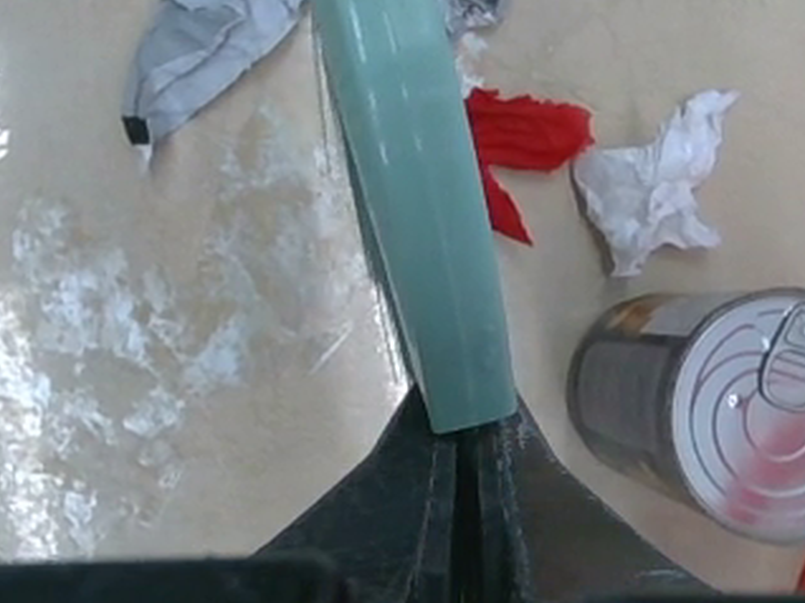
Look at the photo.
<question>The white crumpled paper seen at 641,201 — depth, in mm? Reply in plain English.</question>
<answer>Around 370 millimetres.</answer>
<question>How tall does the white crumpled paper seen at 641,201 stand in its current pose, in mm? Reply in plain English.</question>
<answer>Its top is 33 millimetres up.</answer>
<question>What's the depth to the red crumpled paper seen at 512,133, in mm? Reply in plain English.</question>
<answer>381 millimetres.</answer>
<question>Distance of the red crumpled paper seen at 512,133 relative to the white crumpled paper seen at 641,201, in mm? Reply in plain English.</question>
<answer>It comes to 56 millimetres.</answer>
